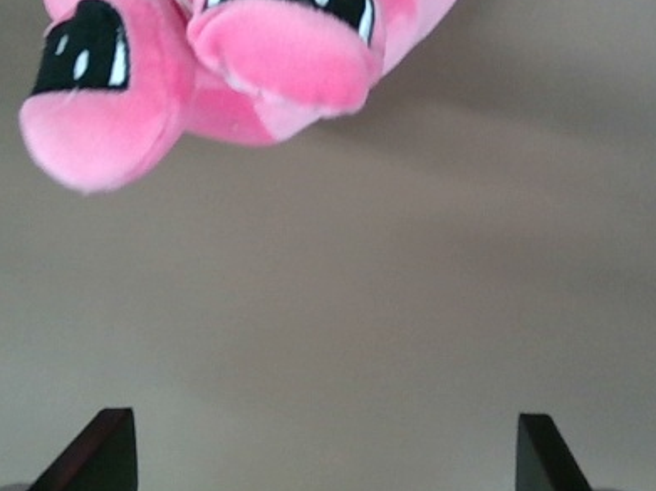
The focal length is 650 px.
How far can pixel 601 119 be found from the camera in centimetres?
36.4

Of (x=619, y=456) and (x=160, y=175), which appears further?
(x=619, y=456)

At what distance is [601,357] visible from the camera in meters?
0.45

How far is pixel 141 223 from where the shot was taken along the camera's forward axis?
17.25 inches

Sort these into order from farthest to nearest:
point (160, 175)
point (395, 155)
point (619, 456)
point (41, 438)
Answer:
point (41, 438) → point (619, 456) → point (160, 175) → point (395, 155)

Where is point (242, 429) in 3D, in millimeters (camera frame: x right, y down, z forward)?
(-65, 142, 521)

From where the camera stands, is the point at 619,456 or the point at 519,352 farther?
the point at 619,456

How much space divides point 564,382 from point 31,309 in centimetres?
38.6

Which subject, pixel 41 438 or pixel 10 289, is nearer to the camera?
pixel 10 289

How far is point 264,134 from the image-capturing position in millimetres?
259

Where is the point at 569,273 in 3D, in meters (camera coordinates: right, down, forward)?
(0.159, 0.019, 0.418)

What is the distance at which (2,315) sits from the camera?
49.1 cm

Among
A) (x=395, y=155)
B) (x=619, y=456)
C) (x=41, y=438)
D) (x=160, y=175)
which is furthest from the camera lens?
(x=41, y=438)

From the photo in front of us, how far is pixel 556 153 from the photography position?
0.38 m

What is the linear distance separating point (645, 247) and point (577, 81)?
12.2 cm

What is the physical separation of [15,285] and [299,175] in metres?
0.23

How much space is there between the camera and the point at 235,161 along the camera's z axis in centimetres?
40.7

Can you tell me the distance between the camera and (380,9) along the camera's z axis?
186mm

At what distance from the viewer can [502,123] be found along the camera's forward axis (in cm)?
37.3

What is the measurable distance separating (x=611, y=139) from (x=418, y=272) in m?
0.15

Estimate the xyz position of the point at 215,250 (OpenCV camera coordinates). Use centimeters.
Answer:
(-7.4, 0.3, 44.2)

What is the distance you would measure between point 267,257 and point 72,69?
25.5 centimetres

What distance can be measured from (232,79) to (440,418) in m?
0.37
